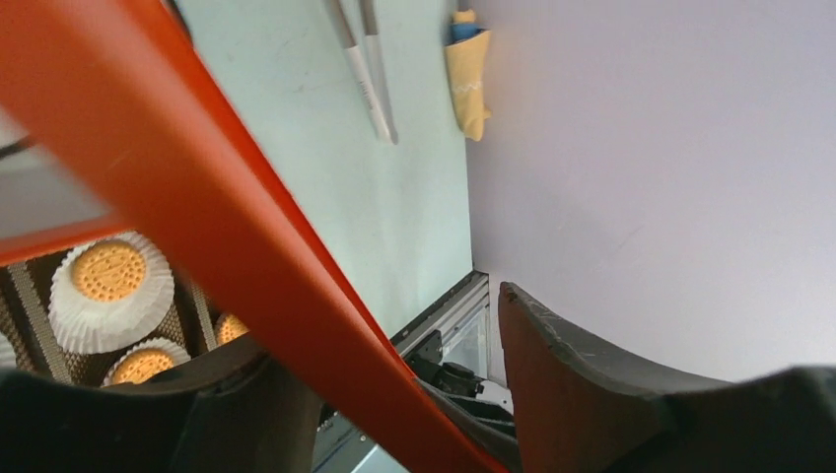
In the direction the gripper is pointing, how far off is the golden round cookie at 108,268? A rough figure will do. 113 millimetres.
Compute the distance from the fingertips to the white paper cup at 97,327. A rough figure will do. 327 millimetres.
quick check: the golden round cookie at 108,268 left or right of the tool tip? Left.
